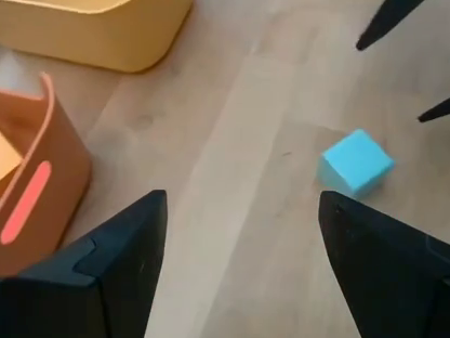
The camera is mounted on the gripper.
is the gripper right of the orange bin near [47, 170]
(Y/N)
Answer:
Y
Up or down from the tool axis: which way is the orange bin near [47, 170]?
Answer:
down
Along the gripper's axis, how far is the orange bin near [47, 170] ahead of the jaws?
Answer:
about 89 millimeters
